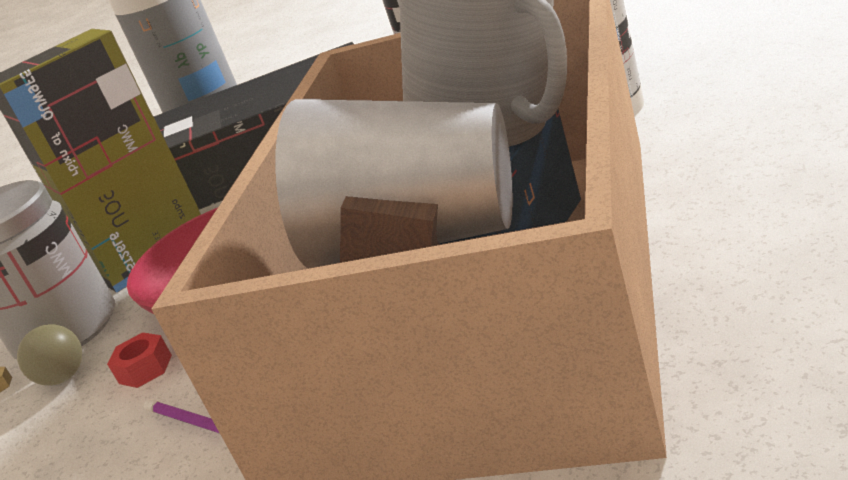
<question>How far do you reckon the ball seen at (49,355) is from the cup seen at (390,167)? Roughly is fine.</question>
<answer>Around 30 centimeters</answer>
<question>Need depth of the ball seen at (49,355) from the camera. Roughly is fine.</question>
<answer>Around 60 centimeters</answer>
<question>Is it the case that the cup seen at (390,167) lies farther from the camera than the nut seen at (139,360)? (yes/no)</question>
<answer>No</answer>
<question>How far off is pixel (6,444) from whoever took this picture? Roughly is fine.</question>
<answer>Around 58 centimeters</answer>
<question>Need depth of the mug seen at (486,57) from the camera. Roughly is fine.</question>
<answer>Around 50 centimeters</answer>
<question>How much distance separates the camera from pixel (357,181)? Roughly is fine.</question>
<answer>Around 44 centimeters</answer>
